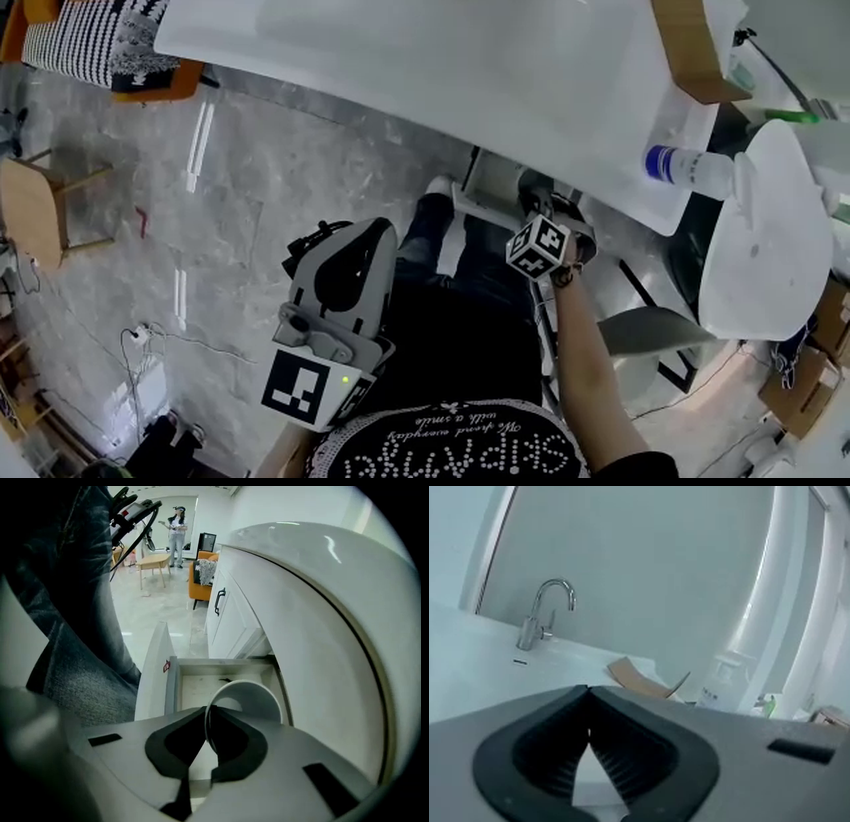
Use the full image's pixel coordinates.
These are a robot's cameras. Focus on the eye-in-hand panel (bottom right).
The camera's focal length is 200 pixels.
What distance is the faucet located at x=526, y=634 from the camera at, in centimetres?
I'd say 56 centimetres.
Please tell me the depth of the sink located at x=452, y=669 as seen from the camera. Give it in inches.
14 inches, roughly.
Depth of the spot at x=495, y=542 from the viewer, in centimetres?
Around 57 centimetres.
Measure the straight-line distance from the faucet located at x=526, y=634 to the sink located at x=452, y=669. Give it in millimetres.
247 millimetres or so.
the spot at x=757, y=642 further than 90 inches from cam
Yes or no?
No
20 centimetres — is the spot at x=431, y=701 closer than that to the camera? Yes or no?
No
